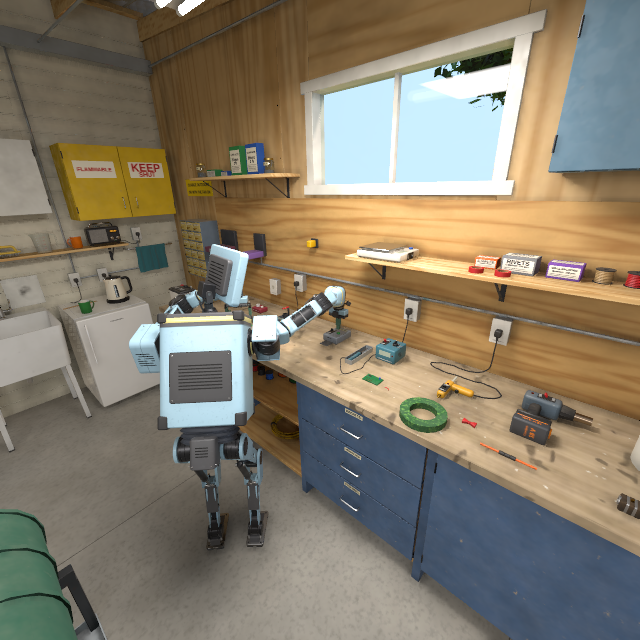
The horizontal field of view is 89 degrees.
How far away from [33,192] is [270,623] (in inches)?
122.76

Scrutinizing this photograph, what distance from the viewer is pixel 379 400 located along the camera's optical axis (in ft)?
4.800

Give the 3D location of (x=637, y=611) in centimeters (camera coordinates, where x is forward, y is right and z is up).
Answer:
(93.5, 90.9, -83.4)

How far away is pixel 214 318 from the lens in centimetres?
130.8

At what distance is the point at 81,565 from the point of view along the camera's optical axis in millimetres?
1675

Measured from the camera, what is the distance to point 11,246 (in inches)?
98.08

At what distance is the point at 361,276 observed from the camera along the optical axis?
2014mm

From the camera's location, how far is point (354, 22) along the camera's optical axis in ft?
5.253

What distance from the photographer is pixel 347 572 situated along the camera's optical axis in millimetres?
1619

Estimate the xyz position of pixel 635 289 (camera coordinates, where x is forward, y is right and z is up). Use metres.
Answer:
(1.132, 1.093, 0.106)

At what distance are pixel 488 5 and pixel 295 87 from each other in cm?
106.7

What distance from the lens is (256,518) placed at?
1.742m

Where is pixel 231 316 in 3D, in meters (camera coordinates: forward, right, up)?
(1.312, -0.355, 0.014)

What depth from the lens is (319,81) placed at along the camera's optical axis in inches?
71.26

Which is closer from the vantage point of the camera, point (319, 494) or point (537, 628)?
point (537, 628)

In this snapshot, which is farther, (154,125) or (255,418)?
(154,125)

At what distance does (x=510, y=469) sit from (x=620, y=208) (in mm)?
998

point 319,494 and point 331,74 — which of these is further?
point 319,494

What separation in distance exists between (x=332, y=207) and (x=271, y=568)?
6.563ft

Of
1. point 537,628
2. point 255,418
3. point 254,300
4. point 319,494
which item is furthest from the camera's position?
point 254,300

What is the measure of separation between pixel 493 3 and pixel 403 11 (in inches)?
15.46

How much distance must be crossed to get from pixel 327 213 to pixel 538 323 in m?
1.293

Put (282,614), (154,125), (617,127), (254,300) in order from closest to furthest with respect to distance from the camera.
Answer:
(617,127) < (282,614) < (254,300) < (154,125)
